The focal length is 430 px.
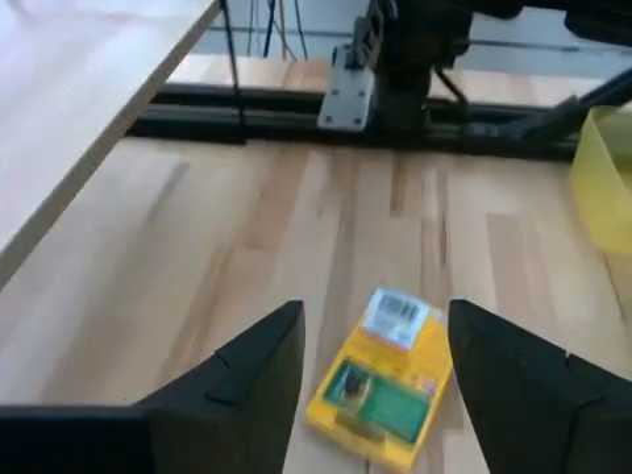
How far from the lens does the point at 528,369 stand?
68 mm

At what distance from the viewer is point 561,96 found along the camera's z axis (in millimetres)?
498

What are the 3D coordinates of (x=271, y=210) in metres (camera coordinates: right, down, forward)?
(-0.040, -0.025, 0.396)

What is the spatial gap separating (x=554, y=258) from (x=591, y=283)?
33mm

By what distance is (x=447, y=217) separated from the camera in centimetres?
37.9

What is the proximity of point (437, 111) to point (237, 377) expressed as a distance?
1.446 ft

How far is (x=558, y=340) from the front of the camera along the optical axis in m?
0.294

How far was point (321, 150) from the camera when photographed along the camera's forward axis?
45.1 centimetres

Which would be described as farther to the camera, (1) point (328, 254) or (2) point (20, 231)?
(1) point (328, 254)

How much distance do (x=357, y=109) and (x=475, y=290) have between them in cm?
23.4

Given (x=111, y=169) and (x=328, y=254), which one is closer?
(x=328, y=254)

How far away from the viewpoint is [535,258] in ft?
1.127

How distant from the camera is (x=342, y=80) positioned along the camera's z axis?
0.497m

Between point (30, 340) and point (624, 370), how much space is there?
1.377 ft

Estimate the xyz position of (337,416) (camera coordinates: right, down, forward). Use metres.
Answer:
(0.014, 0.109, 0.257)

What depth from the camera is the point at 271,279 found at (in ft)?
1.125

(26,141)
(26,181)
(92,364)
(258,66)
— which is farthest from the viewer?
(258,66)
